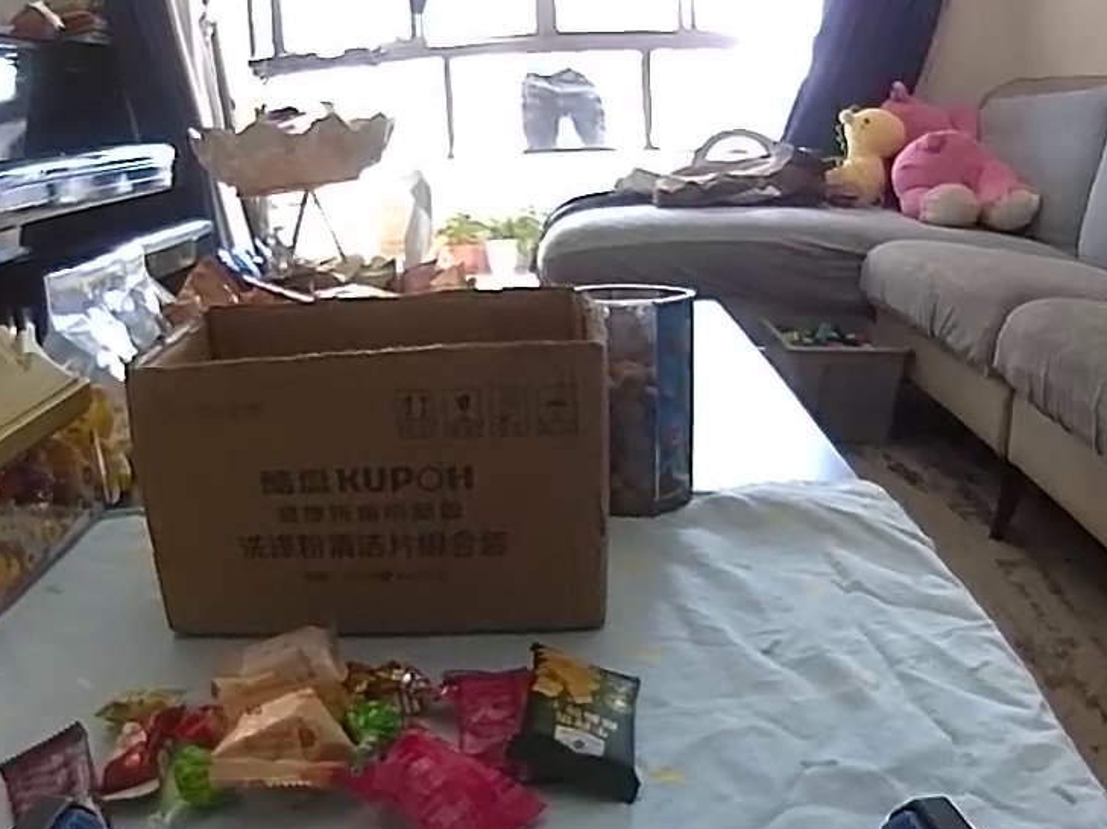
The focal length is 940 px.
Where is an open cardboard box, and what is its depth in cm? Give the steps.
Position in the image: (381, 474)
Endpoints: (135, 467), (605, 458)
Apparent size = √((605 - 135)² + (467 - 458)²) = 470 px
Real size ≈ 22.8 cm
Distance from the camera = focal length · real size / apparent size = 940 · 22.8 / 470 = 45.6 cm
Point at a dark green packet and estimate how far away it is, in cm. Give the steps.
Position in the image: (582, 724)
Endpoints: (524, 712), (635, 743)
Apparent size = √((635 - 524)² + (743 - 712)²) = 115 px
Real size ≈ 4.7 cm
Distance from the camera = focal length · real size / apparent size = 940 · 4.7 / 115 = 38.4 cm
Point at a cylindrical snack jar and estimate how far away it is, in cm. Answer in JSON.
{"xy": [647, 413], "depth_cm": 57.4}
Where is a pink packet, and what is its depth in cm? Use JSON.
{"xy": [457, 808], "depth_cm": 32.0}
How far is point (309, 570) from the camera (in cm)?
45.9
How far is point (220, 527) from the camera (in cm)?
45.2
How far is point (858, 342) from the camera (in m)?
1.954
